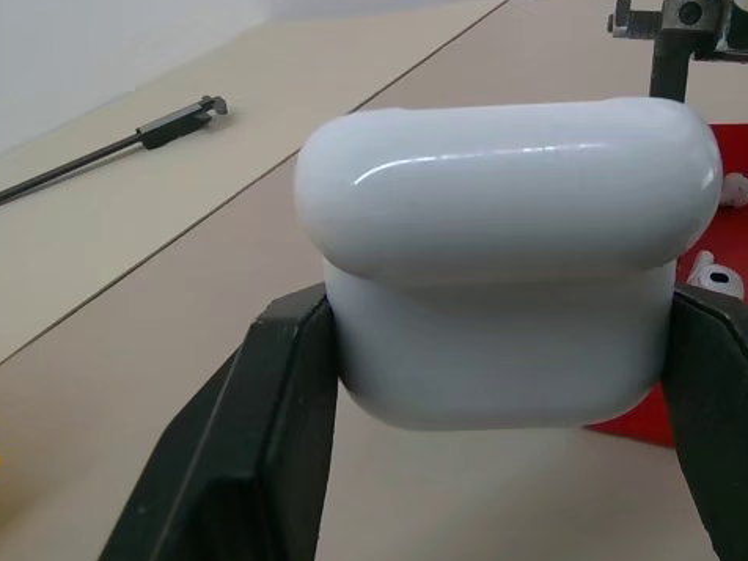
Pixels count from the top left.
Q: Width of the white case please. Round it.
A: approx. 5 centimetres
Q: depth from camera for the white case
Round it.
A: approx. 7 centimetres
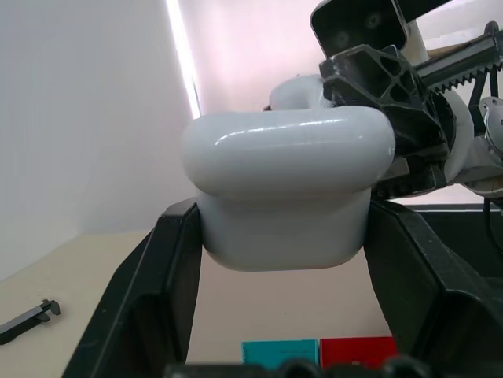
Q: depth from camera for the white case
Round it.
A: approx. 7 centimetres
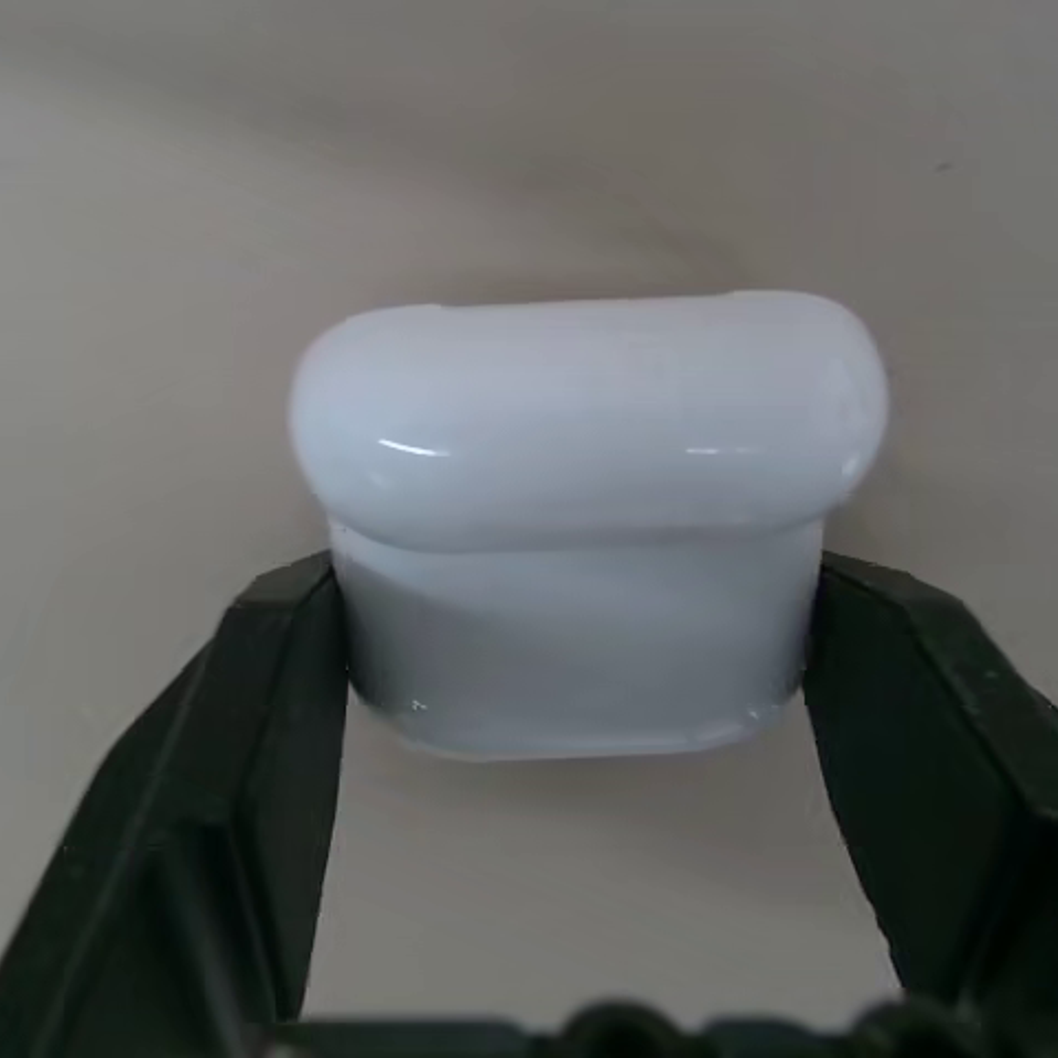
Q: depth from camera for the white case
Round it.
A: approx. 7 centimetres
